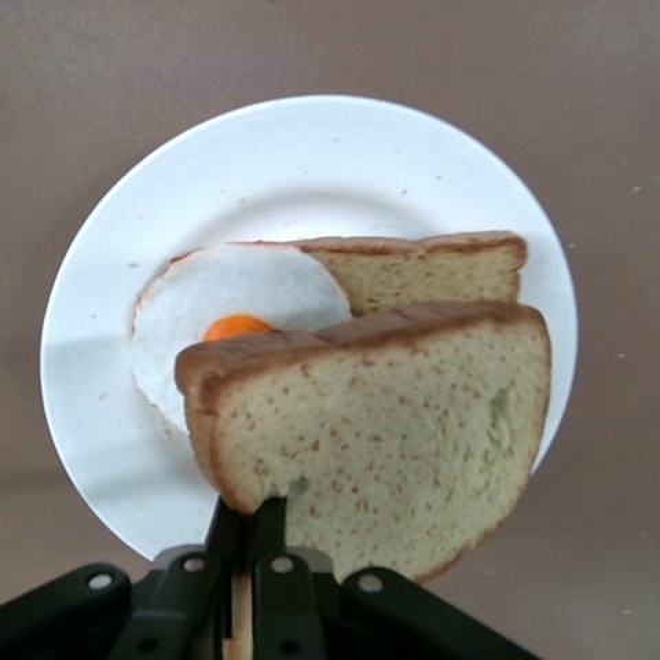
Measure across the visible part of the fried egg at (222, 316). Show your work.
Physical size ≈ 8.9 cm
Endpoints: (135, 376), (309, 257)
Size in pixels = √((309 - 135)² + (376 - 257)²) = 211 px
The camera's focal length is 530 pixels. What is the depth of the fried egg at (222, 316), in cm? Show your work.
Distance from the camera = focal length · physical size / size in pixels = 530 · 8.9 / 211 = 22.4 cm
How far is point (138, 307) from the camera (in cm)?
21.6
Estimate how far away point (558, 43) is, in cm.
22.5
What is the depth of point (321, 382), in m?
0.147
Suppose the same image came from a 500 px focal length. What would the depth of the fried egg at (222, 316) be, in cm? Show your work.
Distance from the camera = focal length · physical size / size in pixels = 500 · 8.9 / 211 = 21.1 cm
